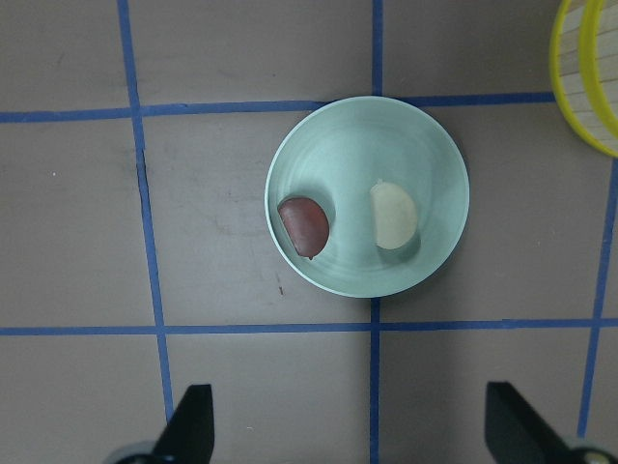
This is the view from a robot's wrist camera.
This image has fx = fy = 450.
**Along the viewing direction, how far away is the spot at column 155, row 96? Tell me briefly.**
From the viewpoint of this photo, the spot at column 155, row 96 is 17.5 inches away.

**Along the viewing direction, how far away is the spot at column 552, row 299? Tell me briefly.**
From the viewpoint of this photo, the spot at column 552, row 299 is 18.9 inches away.

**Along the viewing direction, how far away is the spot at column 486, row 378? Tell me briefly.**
From the viewpoint of this photo, the spot at column 486, row 378 is 19.9 inches away.

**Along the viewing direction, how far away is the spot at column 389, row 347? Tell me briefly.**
From the viewpoint of this photo, the spot at column 389, row 347 is 19.7 inches away.

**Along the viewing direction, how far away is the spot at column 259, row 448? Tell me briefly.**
From the viewpoint of this photo, the spot at column 259, row 448 is 21.2 inches away.

